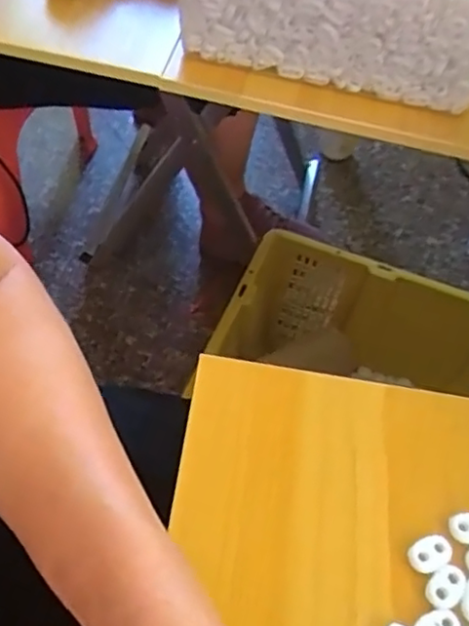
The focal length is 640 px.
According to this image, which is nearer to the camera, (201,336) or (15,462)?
(15,462)

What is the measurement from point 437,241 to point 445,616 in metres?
0.910

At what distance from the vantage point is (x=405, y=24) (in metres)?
0.465

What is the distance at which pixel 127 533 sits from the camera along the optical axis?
0.829 feet

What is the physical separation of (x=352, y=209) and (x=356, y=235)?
0.057 meters

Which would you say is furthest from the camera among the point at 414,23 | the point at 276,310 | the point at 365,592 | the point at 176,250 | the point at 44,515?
the point at 176,250

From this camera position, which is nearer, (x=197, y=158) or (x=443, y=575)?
(x=443, y=575)

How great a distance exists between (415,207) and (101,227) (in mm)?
579

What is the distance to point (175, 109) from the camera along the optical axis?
2.414 ft

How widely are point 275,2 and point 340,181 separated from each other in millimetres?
779

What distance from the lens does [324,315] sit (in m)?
0.900

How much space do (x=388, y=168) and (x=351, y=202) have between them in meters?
0.100

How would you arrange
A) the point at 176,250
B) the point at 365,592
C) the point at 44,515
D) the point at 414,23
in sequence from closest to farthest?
the point at 44,515
the point at 365,592
the point at 414,23
the point at 176,250

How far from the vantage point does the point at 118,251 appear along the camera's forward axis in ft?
3.665

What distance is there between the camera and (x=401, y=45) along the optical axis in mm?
491

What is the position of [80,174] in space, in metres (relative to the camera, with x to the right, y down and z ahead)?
(-0.291, -0.264, 1.179)

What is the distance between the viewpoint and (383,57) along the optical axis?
493 millimetres

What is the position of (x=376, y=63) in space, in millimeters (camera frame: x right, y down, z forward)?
(111, -196, 501)

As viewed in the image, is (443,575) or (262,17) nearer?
(443,575)

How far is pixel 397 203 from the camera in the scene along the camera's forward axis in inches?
47.32

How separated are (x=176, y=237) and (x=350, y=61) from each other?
2.067 ft

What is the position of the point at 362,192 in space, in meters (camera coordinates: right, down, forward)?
(0.243, -0.233, 1.231)

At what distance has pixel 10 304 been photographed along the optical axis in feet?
1.016
